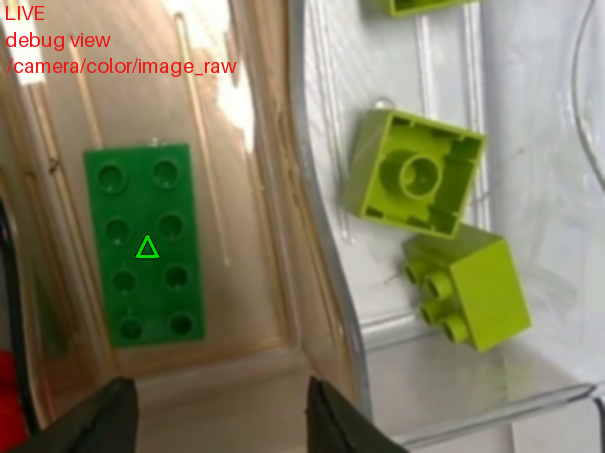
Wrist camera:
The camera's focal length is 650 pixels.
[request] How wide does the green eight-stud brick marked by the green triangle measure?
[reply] 31 millimeters
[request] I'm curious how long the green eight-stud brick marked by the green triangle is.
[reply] 62 millimeters
